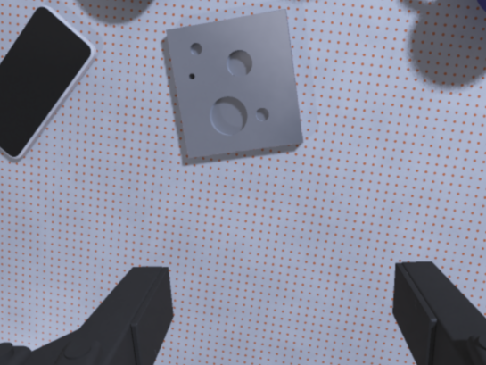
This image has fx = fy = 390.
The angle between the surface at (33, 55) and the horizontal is 0°.
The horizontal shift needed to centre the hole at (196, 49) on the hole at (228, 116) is 6.8cm.
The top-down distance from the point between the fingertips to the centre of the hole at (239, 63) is 11.0cm.
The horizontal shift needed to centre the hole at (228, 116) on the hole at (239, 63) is 4.9cm.
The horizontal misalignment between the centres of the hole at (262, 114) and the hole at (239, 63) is 5.1cm.
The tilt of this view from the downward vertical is 15°.
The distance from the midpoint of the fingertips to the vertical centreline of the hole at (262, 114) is 6.0cm.
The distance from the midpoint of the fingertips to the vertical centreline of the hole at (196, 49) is 14.6cm.
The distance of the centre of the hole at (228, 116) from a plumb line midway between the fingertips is 8.4cm.
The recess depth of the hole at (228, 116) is 0.7cm.
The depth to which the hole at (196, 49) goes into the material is 0.7cm.
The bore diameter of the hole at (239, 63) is 2.4cm.
